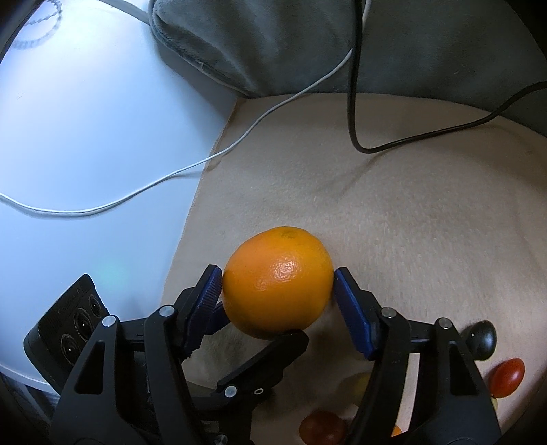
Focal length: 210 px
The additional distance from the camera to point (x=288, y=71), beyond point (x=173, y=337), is 109 millimetres.
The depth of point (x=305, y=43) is 126 millimetres.
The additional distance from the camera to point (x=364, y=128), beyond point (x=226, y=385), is 67 millimetres.
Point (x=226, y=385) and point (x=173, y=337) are 43 millimetres apart.
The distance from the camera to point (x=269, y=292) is 98 millimetres.
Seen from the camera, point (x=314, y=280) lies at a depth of 102 millimetres.
